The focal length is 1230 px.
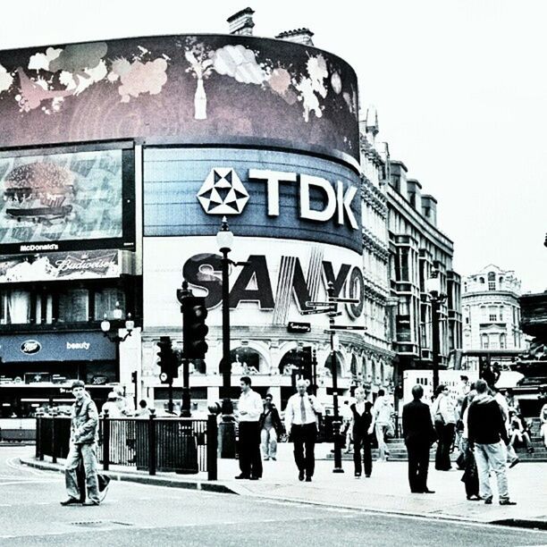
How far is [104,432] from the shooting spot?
89.7 ft

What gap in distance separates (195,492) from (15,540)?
8.01 meters

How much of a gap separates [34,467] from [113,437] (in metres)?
4.08

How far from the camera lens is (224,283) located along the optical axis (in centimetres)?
2839

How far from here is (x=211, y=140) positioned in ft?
259

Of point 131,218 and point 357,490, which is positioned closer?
point 357,490

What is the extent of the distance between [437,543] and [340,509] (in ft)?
15.3

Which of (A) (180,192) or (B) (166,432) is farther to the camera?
(A) (180,192)

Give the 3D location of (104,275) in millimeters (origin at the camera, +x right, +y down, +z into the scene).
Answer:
(-10724, 141, 78062)

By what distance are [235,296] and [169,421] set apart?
53397 mm

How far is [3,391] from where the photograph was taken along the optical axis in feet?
249

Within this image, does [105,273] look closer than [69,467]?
No

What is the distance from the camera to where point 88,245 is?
79.2 m

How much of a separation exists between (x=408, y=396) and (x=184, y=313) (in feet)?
79.5

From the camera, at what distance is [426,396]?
146 feet

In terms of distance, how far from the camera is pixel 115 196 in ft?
260

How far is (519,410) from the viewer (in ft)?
109

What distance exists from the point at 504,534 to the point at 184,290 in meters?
15.2

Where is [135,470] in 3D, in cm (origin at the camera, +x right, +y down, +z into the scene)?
(-289, 413, 2581)

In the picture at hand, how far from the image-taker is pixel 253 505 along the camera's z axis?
18.9 meters

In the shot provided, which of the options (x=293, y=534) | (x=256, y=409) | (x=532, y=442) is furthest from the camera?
(x=532, y=442)

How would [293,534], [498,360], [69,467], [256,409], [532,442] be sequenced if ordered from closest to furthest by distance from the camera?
[293,534] → [69,467] → [256,409] → [532,442] → [498,360]

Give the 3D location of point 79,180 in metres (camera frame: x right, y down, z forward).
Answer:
(-12.58, -6.05, 79.81)
